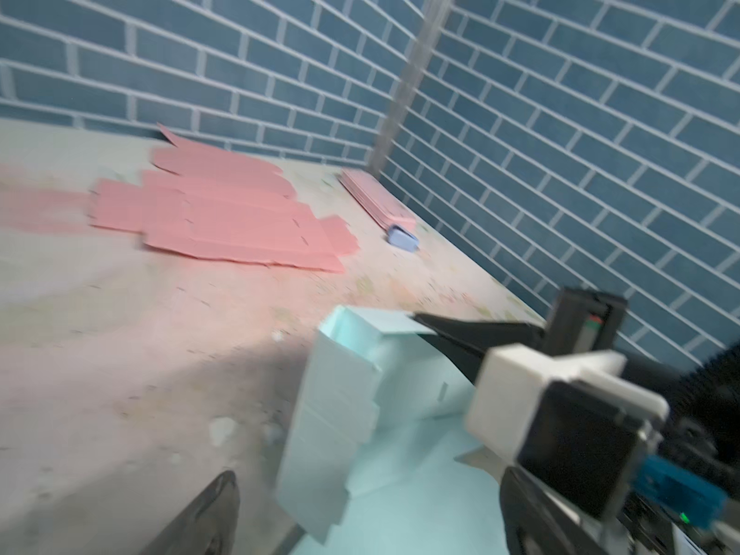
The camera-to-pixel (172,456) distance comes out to 19.0 cm.
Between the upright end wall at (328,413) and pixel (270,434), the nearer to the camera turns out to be the upright end wall at (328,413).
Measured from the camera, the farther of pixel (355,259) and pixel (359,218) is pixel (359,218).
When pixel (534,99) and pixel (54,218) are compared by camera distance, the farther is pixel (534,99).
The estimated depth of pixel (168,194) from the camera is 40.1 cm.
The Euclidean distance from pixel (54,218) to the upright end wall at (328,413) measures 33.3 cm.
